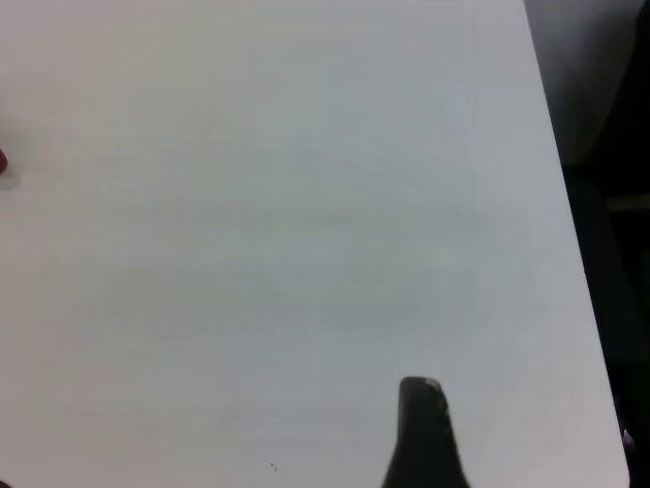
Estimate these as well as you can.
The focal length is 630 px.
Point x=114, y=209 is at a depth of 54.9 cm.
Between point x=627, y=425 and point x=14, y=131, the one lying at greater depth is point x=627, y=425.
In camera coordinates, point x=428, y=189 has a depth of 57.1 cm.
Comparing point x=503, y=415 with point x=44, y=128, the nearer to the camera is point x=503, y=415.
